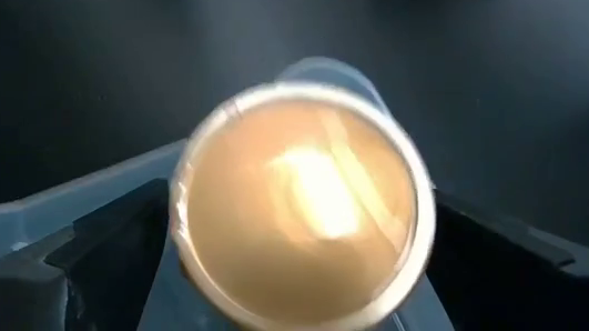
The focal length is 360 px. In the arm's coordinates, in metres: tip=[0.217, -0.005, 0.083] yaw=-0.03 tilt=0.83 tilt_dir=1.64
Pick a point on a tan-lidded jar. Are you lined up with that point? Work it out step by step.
Tan-lidded jar: pixel (295, 223)
Going straight down, the gripper lands at: (287, 196)
Offset right in the image ≈ 0.001 m
Offset up in the image ≈ -0.015 m
Image right, in the arm's axes = (cos(yaw), sin(yaw)) = (cos(-0.03), sin(-0.03)) = (1.000, -0.030)
Image up, in the arm's axes = (-sin(yaw), cos(yaw)) = (0.030, 1.000)
Move = offset right * image right + offset up * image up = 0.001 * (1.000, -0.030) + (-0.015) * (0.030, 1.000) = (0.001, -0.015) m
Goal = tip + move = (0.217, -0.005) + (0.001, -0.015) = (0.218, -0.020) m
Length of the move = sqrt(0.001^2 + (-0.015)^2) = 0.015 m
Lined up (within 0.02 m)? 0.015 < 0.02, so yes
